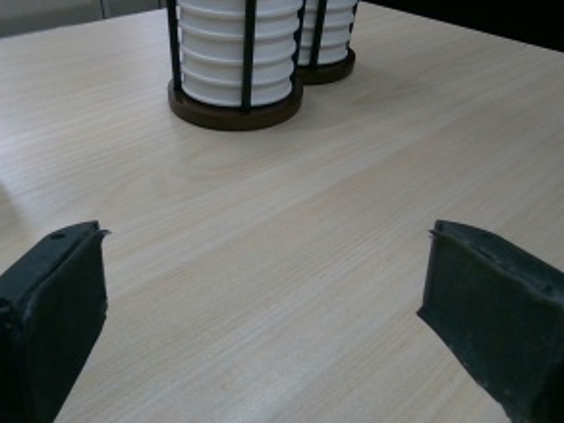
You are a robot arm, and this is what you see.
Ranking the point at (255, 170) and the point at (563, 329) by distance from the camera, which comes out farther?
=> the point at (255, 170)
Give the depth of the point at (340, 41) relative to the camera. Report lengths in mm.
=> ~368 mm
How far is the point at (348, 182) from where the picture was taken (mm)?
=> ~261 mm
